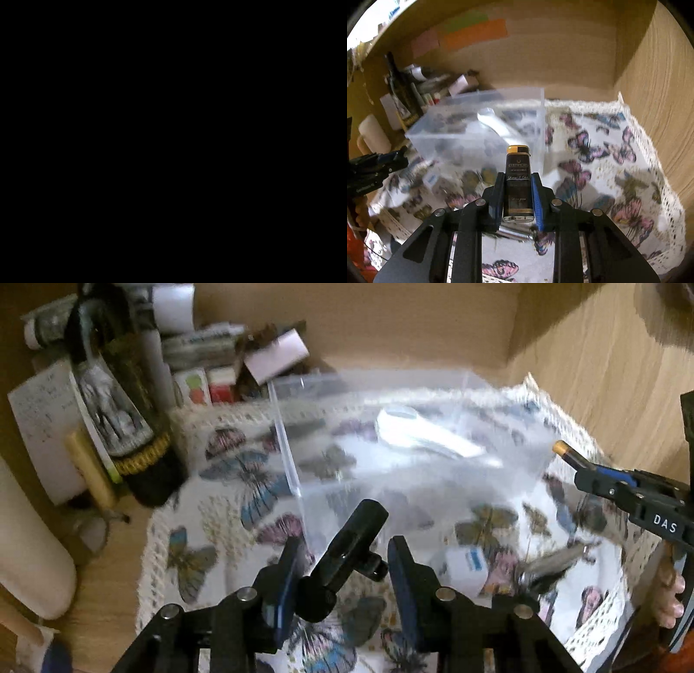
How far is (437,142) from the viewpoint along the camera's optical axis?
0.615 feet

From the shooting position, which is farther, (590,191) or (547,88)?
(547,88)

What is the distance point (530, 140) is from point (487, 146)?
0.058 metres

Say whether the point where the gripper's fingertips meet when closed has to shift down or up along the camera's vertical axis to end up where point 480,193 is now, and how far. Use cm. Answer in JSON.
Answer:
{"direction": "down", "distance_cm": 3.5}

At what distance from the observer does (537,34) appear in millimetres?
266

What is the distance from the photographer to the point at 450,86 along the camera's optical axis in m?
0.340

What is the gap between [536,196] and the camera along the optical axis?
8.9 cm

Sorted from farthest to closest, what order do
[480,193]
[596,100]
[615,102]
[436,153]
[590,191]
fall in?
1. [596,100]
2. [615,102]
3. [436,153]
4. [480,193]
5. [590,191]

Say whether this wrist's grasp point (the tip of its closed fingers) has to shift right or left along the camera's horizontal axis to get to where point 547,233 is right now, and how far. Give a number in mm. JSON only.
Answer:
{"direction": "right", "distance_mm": 35}

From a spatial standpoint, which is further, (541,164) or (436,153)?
(436,153)

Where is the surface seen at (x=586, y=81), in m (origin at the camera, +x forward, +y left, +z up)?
(0.328, -0.208, 0.185)

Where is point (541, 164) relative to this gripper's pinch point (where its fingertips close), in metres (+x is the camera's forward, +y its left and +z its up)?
(0.048, -0.033, 0.010)

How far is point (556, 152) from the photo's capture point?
22.0cm

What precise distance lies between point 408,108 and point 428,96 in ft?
0.237

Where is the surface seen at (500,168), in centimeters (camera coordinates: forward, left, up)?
(20.6, 2.6, -3.7)

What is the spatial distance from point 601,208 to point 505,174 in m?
0.120

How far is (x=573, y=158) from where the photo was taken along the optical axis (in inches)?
8.17

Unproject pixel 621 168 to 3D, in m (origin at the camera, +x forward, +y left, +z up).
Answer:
(0.174, -0.179, -0.041)

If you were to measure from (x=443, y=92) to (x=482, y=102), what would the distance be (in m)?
0.144

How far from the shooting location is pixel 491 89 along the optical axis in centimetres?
40.7

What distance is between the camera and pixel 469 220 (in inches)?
2.43

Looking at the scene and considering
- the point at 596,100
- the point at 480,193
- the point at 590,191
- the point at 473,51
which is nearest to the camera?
the point at 590,191

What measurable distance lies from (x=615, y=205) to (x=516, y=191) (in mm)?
130

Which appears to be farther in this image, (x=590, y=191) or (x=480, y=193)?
(x=480, y=193)

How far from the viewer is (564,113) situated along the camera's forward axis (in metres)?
0.304

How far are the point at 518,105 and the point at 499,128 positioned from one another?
130 millimetres

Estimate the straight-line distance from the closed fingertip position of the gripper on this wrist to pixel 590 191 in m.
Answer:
0.111
